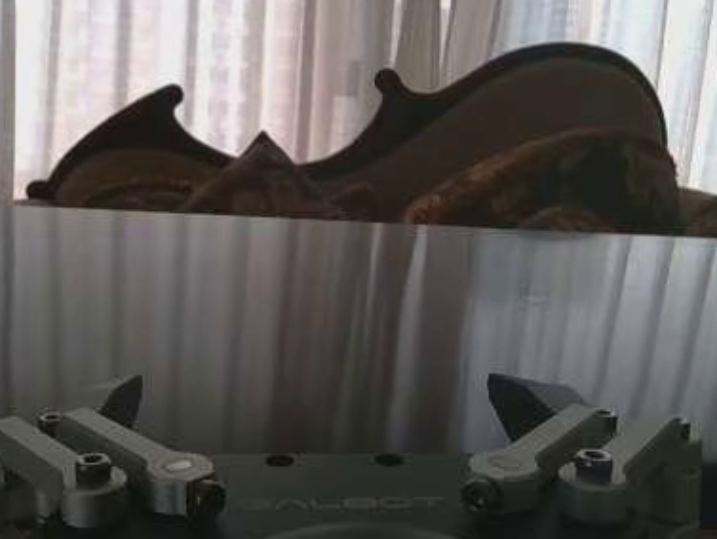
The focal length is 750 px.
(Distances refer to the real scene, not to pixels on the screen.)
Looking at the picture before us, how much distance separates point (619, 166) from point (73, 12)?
164.7 cm

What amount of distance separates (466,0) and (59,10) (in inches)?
52.57

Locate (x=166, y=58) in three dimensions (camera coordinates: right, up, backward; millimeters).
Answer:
(-616, 678, -2318)

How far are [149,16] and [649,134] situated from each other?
150.8cm

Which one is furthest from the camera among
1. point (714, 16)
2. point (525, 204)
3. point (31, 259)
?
point (714, 16)

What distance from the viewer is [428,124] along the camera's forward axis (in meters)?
1.954

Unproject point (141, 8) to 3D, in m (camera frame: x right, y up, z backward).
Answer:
(-0.684, 0.824, -2.262)

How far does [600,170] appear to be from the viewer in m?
1.787

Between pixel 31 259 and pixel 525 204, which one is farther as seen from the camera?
pixel 525 204

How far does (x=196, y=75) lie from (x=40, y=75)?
492 mm

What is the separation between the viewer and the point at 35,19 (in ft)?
7.193

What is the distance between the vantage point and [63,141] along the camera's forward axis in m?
2.303

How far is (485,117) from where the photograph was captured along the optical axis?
194.5cm

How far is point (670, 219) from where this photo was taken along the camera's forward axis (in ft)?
5.958

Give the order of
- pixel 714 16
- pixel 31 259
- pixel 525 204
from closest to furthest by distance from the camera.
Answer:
pixel 31 259 < pixel 525 204 < pixel 714 16

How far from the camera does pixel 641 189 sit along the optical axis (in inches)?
70.89

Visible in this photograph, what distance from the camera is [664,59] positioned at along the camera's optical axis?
8.884 feet

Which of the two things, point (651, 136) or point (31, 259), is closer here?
point (31, 259)

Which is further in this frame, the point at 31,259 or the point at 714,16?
the point at 714,16

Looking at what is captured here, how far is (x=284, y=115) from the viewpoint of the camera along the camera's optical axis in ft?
8.038

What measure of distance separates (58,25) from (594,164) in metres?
1.626

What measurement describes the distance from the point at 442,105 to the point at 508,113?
0.169 m

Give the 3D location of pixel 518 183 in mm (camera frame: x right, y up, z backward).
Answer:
(366, 201, -1774)
